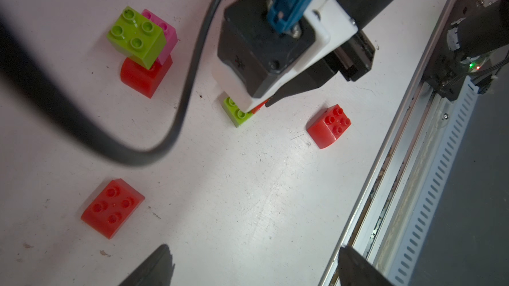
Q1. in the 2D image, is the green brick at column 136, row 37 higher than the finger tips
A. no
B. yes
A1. B.

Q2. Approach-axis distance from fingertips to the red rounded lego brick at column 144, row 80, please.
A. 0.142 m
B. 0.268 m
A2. A.

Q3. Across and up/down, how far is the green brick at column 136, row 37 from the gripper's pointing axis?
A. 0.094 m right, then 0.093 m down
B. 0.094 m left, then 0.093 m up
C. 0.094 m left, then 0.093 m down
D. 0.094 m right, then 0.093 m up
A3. B.

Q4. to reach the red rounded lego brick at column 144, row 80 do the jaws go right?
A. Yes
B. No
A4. B.

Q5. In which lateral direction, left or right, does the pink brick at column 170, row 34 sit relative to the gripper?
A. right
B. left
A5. B.

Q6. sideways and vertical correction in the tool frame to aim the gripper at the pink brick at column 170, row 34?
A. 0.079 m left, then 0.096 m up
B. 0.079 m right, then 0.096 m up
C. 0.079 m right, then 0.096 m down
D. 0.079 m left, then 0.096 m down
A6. A.

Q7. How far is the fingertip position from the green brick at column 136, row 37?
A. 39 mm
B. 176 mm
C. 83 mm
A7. B.

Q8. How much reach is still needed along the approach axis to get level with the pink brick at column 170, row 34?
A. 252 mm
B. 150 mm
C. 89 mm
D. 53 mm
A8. B.

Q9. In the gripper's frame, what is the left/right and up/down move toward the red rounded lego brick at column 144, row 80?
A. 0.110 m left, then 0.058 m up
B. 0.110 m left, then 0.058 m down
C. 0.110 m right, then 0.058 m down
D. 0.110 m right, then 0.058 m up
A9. A.

